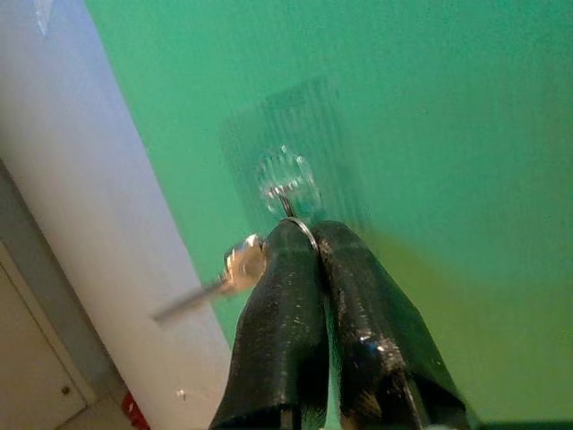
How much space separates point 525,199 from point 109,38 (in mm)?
174

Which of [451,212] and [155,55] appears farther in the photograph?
[155,55]

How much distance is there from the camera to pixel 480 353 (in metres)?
0.100

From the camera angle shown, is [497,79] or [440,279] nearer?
[497,79]

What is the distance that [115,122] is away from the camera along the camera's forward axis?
0.682ft

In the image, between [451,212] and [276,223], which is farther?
[276,223]

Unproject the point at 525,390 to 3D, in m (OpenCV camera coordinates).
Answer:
(0.063, 0.047, 0.096)

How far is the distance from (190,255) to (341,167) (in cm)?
13.4

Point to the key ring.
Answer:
(299,225)

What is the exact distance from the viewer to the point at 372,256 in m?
0.088

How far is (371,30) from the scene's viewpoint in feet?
0.269

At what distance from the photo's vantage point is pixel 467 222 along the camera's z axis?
0.087 m

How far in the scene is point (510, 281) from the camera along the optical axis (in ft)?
0.284

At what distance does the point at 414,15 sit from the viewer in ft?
0.246

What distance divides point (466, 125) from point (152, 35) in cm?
11.7

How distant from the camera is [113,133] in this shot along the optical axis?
21.9cm

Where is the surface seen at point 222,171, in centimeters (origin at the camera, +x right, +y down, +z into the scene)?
(-2.5, -1.5, 14.1)

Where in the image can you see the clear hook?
[284,184]

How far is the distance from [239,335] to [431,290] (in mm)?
60
